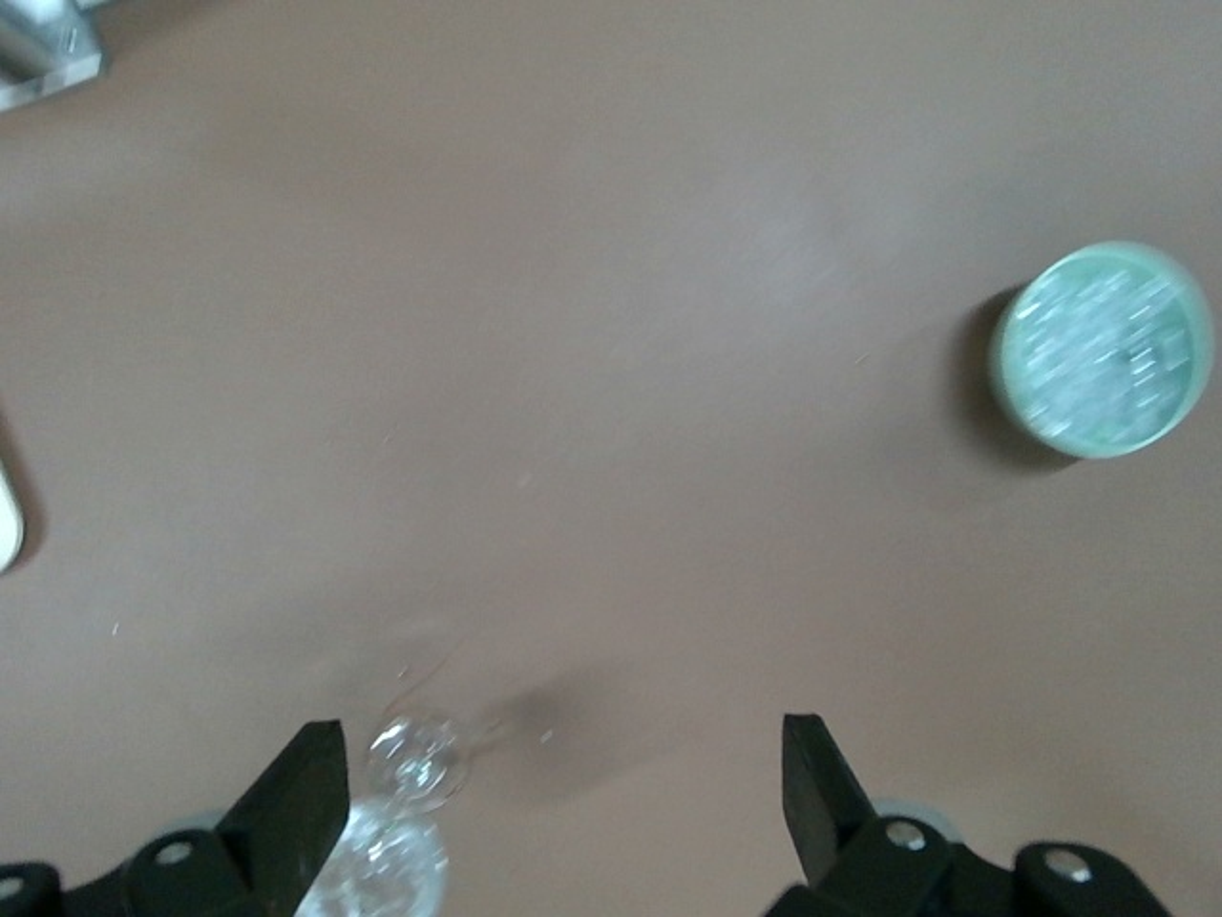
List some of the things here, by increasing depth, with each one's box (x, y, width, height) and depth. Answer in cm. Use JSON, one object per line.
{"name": "white plastic object", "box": [296, 797, 153, 120], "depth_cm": 38.1}
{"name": "white plastic object", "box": [0, 466, 23, 107], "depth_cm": 48.1}
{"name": "mint green cup", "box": [991, 241, 221, 217], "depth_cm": 48.7}

